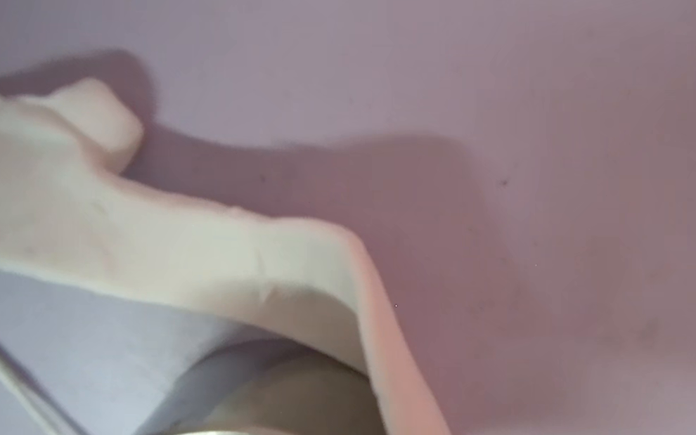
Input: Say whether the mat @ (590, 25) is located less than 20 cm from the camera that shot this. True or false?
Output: true
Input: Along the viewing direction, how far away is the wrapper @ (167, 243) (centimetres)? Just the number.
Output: 9.6
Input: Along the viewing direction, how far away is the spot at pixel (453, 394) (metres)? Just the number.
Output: 0.102
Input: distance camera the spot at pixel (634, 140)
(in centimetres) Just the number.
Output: 8.6
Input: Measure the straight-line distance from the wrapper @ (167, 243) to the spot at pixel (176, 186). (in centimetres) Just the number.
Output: 1.1
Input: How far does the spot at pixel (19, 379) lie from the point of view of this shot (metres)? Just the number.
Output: 0.114
